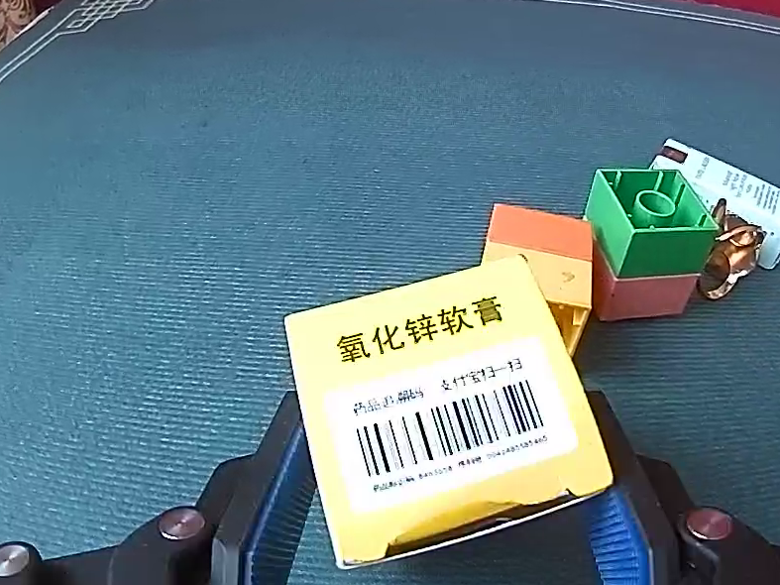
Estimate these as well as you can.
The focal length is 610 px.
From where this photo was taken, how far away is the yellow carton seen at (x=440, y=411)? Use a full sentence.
From the viewpoint of this photo, the yellow carton seen at (x=440, y=411) is 9.0 cm away.
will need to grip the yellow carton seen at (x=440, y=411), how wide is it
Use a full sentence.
Measured across, the yellow carton seen at (x=440, y=411) comes to 4.3 cm.
